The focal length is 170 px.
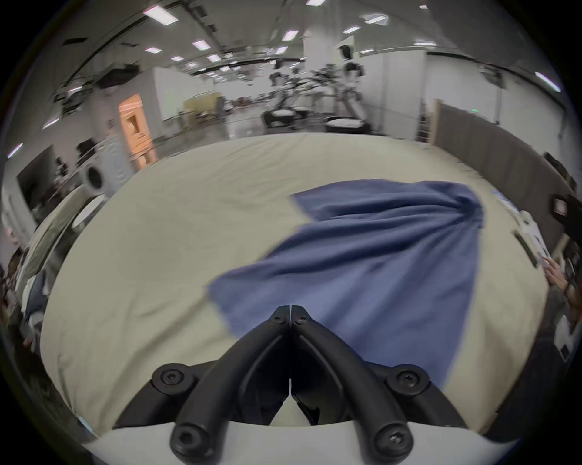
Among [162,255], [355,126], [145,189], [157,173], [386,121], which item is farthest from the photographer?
[386,121]

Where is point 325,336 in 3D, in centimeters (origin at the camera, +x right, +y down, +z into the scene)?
(1.8, 5.5, 7.9)

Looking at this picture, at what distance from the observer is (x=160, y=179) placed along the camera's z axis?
0.506 meters

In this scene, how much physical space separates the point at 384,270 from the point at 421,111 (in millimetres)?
3053

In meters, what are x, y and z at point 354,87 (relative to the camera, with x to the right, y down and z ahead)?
(0.860, -1.974, 1.671)

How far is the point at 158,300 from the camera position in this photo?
180 mm

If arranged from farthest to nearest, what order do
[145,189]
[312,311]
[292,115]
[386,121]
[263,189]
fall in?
[292,115] → [386,121] → [145,189] → [263,189] → [312,311]

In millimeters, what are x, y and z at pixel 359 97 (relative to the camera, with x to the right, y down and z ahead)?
(1026, -2039, 1906)

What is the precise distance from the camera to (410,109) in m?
1.862

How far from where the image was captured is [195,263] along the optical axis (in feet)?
0.746

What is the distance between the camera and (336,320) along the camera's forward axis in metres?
0.140

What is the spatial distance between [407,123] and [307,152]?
113.06 inches

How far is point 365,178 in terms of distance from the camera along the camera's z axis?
40.4 centimetres

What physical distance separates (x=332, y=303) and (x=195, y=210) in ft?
1.059

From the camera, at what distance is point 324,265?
0.658 ft

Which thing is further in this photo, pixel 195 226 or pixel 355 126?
pixel 355 126

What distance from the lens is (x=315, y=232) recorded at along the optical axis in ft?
0.749

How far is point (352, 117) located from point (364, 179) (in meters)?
2.577

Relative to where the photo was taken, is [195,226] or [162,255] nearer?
[162,255]

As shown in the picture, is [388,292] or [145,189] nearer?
[388,292]

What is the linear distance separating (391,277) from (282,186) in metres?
0.291

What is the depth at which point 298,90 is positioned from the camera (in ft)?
11.924

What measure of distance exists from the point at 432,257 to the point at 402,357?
0.496 ft
